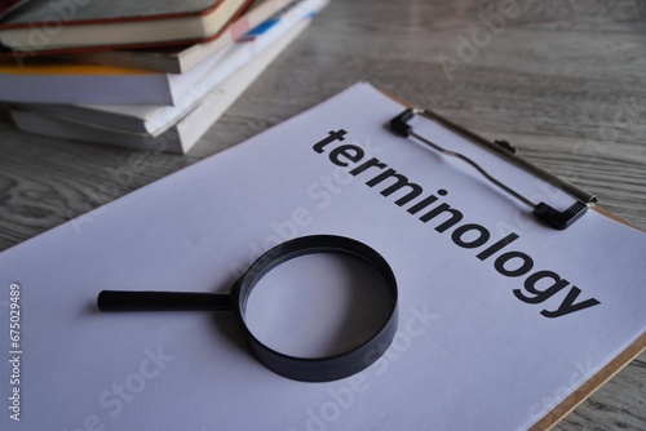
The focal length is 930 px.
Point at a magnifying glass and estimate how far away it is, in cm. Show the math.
Location: (242, 310)
Opposite edges: (100, 297), (397, 318)
Size in the image = sqrt((397 - 100)**2 + (318 - 297)**2) = 298 px
Physical size ~ 13.1 cm
Depth = focal length * physical size / size in the image = 930 * 13.1 / 298 = 40.9 cm
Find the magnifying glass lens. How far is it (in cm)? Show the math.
Location: (318, 305)
Opposite edges: (244, 316), (390, 294)
Size in the image = sqrt((390 - 244)**2 + (316 - 294)**2) = 148 px
Physical size ~ 6.4 cm
Depth = focal length * physical size / size in the image = 930 * 6.4 / 148 = 40.2 cm
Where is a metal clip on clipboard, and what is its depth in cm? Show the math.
Location: (514, 160)
Opposite edges: (401, 114), (584, 212)
Size in the image = sqrt((584 - 401)**2 + (212 - 114)**2) = 208 px
Physical size ~ 9.9 cm
Depth = focal length * physical size / size in the image = 930 * 9.9 / 208 = 44.3 cm
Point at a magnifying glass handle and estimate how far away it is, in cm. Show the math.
Location: (162, 301)
Opposite edges: (97, 300), (230, 302)
Size in the image = sqrt((230 - 97)**2 + (302 - 300)**2) = 133 px
Physical size ~ 5.9 cm
Depth = focal length * physical size / size in the image = 930 * 5.9 / 133 = 41.3 cm
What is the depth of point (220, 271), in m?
0.432
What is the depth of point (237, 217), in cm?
46.1
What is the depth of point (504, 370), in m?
0.385
